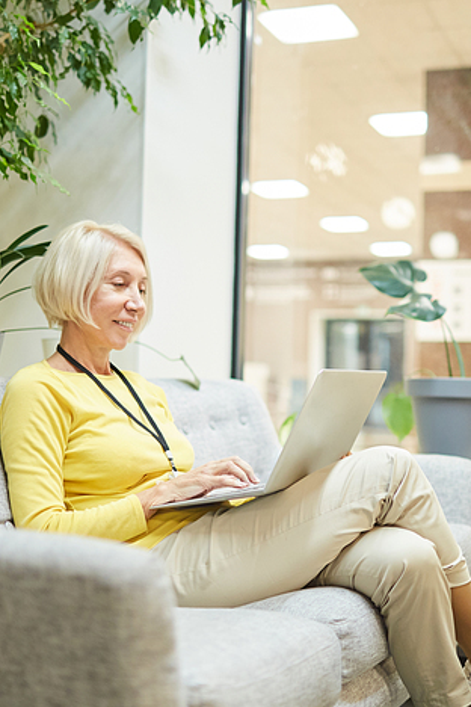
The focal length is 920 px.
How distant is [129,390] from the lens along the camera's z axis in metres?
1.96

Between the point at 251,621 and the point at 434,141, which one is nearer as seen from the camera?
the point at 251,621

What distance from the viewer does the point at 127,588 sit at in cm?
94

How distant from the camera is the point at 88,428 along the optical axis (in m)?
1.76

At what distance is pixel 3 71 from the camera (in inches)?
85.2

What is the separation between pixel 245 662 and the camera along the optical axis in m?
1.11

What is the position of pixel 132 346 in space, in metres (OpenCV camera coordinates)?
(-0.30, -0.02, 2.73)

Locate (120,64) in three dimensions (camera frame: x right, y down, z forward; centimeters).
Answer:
(-35, -87, 284)

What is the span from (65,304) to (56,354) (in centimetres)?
11

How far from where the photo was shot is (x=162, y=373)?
113 inches

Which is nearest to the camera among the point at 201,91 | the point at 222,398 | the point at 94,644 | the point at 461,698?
the point at 94,644

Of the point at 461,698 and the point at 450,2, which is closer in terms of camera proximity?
the point at 461,698

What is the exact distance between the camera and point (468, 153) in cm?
324

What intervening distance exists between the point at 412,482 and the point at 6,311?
1595mm

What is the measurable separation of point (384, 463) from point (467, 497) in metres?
0.71

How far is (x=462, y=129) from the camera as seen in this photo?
128 inches

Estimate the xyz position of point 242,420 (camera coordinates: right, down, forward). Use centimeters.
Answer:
(2, 19, 261)

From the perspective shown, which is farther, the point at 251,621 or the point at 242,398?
the point at 242,398

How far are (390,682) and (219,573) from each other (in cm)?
38

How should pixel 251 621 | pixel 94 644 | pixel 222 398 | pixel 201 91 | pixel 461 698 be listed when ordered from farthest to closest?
1. pixel 201 91
2. pixel 222 398
3. pixel 461 698
4. pixel 251 621
5. pixel 94 644

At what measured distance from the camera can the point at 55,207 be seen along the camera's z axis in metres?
2.88

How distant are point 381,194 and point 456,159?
0.29 meters

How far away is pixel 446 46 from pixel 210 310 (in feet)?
4.09
